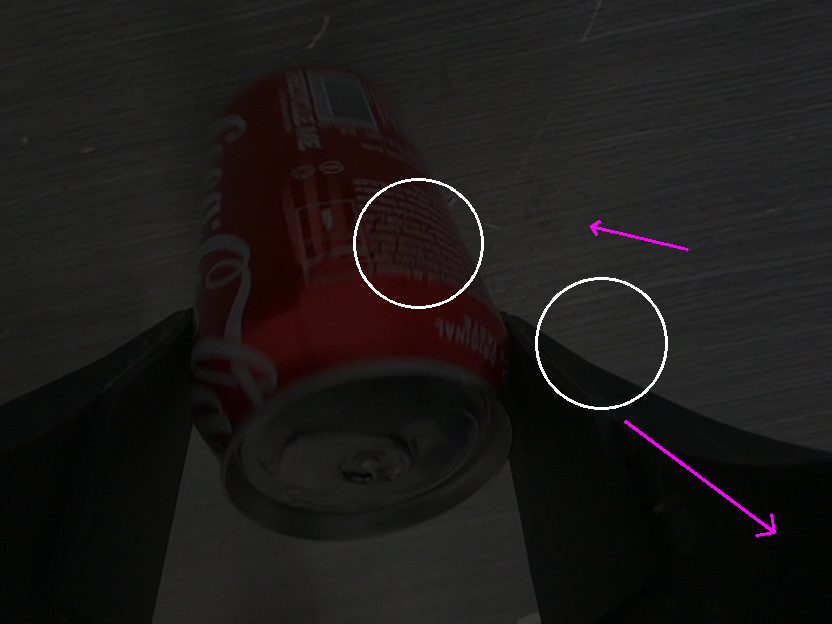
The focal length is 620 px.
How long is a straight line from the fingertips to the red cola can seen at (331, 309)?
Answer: 3.8 centimetres
